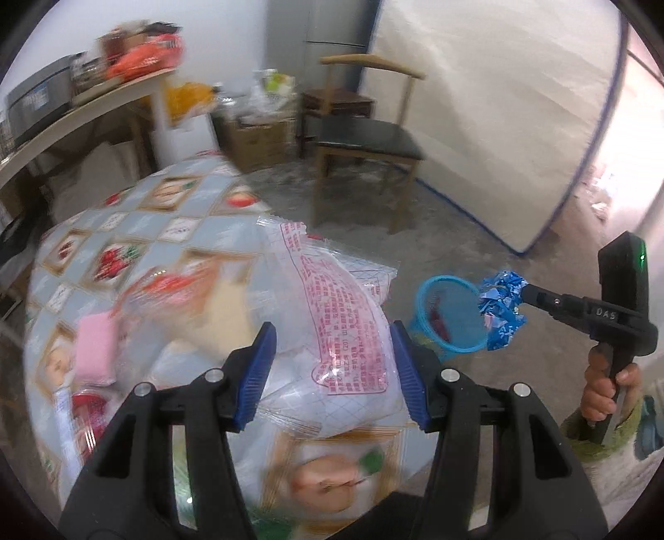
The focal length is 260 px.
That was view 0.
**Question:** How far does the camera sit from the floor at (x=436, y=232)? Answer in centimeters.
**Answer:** It's 120.0 cm away.

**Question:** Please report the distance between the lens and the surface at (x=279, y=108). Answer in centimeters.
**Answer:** It's 135.8 cm away.

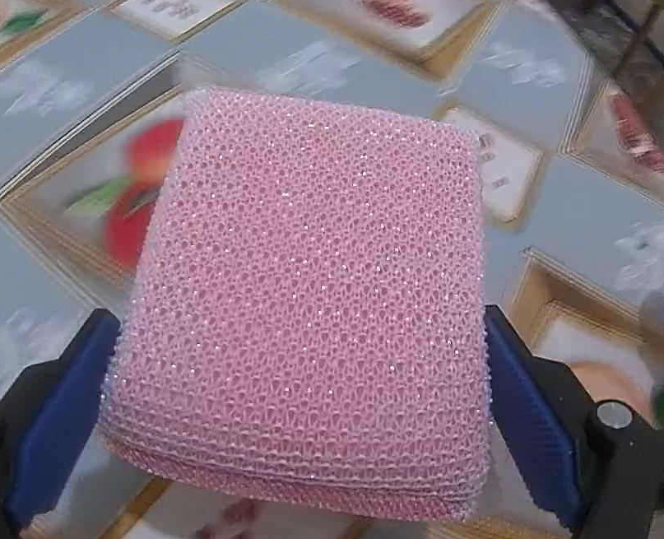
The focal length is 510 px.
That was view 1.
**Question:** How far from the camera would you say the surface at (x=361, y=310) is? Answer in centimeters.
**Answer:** The camera is 10.5 cm from the surface at (x=361, y=310).

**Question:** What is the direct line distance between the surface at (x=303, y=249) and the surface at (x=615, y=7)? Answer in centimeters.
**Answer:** 185.8 cm or so.

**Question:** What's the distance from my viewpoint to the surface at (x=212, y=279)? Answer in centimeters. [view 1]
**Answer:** About 10.4 cm.

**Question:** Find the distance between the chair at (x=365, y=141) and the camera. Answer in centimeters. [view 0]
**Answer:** It's roughly 85.1 cm from the lens.

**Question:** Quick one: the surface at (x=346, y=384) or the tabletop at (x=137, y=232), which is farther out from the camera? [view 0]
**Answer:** I'd go with the tabletop at (x=137, y=232).

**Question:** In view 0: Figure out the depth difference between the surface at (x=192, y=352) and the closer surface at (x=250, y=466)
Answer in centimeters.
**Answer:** Just about 7.3 cm.

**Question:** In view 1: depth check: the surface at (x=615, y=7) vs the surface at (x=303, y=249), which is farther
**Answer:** The surface at (x=615, y=7), by depth.

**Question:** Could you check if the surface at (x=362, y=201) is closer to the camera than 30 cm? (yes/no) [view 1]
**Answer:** yes

